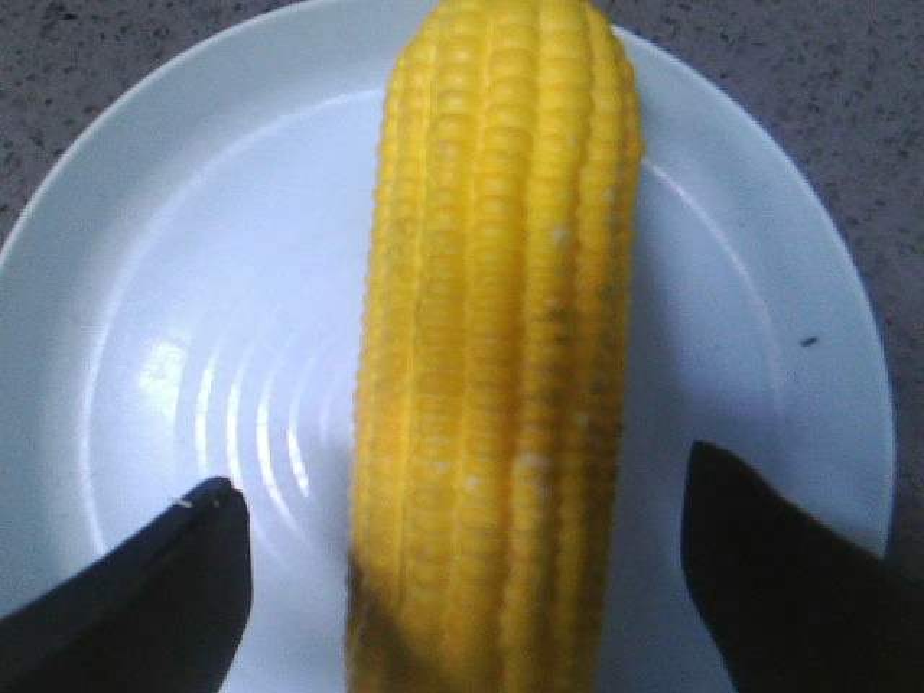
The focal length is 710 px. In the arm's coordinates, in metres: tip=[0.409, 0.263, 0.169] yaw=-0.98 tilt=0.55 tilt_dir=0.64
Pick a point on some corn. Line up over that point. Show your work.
Corn: at (488, 390)
Going straight down, the gripper lands at: (475, 524)
Offset right in the image: about 0.002 m
Offset up in the image: about 0.021 m
Image right, in the arm's axes = (cos(yaw), sin(yaw)) = (cos(-0.98), sin(-0.98)) = (0.557, -0.830)
Image up, in the arm's axes = (-sin(yaw), cos(yaw)) = (0.830, 0.557)
Move = offset right * image right + offset up * image up = 0.002 * (0.557, -0.830) + 0.021 * (0.830, 0.557) = (0.019, 0.010) m
Target = tip + move = (0.409, 0.263) + (0.019, 0.010) = (0.428, 0.273) m
Length of the move = sqrt(0.019^2 + 0.010^2) = 0.021 m
Lined up already (within 0.02 m)? 0.021 >= 0.02, so no
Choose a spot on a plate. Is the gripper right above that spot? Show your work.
Plate: at (181, 277)
Going straight down, the gripper lands at: (475, 524)
Offset right in the image: about -0.066 m
Offset up in the image: about 0.053 m
Image right, in the arm's axes = (cos(yaw), sin(yaw)) = (cos(-0.98), sin(-0.98)) = (0.557, -0.830)
Image up, in the arm's axes = (-sin(yaw), cos(yaw)) = (0.830, 0.557)
Move = offset right * image right + offset up * image up = -0.066 * (0.557, -0.830) + 0.053 * (0.830, 0.557) = (0.007, 0.084) m
Target = tip + move = (0.409, 0.263) + (0.007, 0.084) = (0.416, 0.347) m
Length of the move = sqrt(0.007^2 + 0.084^2) = 0.084 m
Lined up (within 0.02 m)? 0.084 >= 0.02, so no
